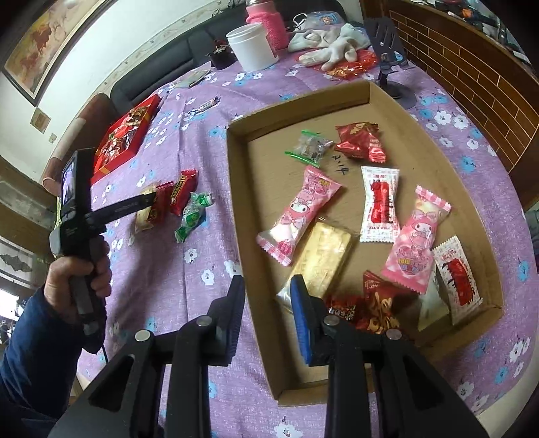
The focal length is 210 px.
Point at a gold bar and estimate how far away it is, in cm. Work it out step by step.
Location: (323, 259)
Edges: (297, 259), (333, 279)
Size in pixels = sqrt((333 - 297)^2 + (279 - 259)^2) = 41 px
Actual size ≈ 3.5 cm
Depth = focal length * actual size / size in pixels = 210 * 3.5 / 41 = 17.9 cm
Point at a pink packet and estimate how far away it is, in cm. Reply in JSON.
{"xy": [303, 209], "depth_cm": 18.3}
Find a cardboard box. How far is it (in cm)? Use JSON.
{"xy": [237, 188], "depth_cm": 21.2}
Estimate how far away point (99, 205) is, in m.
0.393
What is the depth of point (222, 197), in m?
0.247
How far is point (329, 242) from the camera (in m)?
0.171
